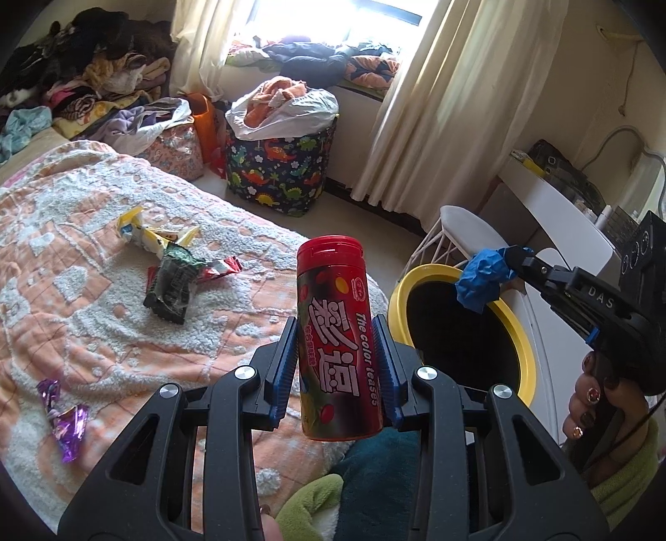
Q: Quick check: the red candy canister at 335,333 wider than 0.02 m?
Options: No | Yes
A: Yes
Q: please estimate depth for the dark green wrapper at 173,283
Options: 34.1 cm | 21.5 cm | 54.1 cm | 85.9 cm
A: 21.5 cm
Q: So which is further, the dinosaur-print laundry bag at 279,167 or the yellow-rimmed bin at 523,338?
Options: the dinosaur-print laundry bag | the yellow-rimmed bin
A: the dinosaur-print laundry bag
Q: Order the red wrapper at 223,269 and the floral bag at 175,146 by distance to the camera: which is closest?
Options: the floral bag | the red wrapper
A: the red wrapper
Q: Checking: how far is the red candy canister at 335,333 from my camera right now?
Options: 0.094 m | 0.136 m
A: 0.094 m
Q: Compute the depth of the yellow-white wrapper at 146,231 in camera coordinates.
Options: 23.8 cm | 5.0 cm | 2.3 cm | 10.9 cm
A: 23.8 cm
